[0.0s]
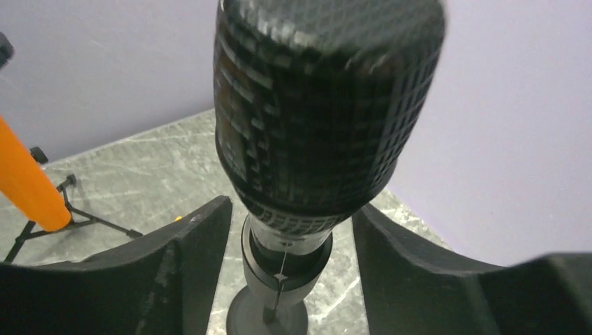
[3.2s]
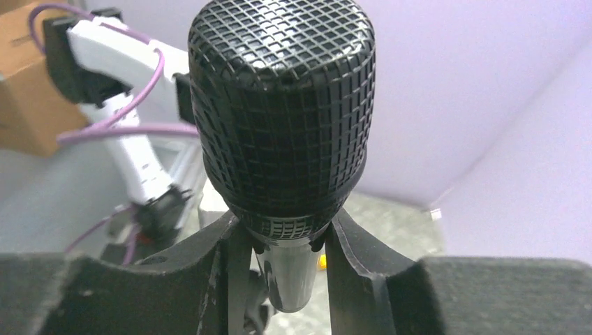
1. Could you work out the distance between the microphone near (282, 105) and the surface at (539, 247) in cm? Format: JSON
{"value_cm": 74.9}
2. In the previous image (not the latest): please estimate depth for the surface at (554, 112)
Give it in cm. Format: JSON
{"value_cm": 34.6}
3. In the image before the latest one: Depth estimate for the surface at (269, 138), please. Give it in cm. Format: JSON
{"value_cm": 6.7}
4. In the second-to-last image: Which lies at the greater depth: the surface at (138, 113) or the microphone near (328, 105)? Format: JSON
{"value": "surface at (138, 113)"}
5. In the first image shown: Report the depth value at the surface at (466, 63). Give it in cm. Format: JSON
{"value_cm": 40.4}
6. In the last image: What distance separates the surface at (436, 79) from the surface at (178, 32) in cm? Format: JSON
{"value_cm": 59.1}
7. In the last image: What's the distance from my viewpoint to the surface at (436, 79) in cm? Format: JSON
{"value_cm": 69.1}
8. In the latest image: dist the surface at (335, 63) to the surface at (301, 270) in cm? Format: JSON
{"value_cm": 9.3}
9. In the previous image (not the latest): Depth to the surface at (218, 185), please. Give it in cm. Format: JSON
{"value_cm": 54.9}
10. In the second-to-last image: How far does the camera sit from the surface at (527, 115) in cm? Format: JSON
{"value_cm": 36.9}
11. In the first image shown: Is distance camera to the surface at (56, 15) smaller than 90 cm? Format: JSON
{"value": true}
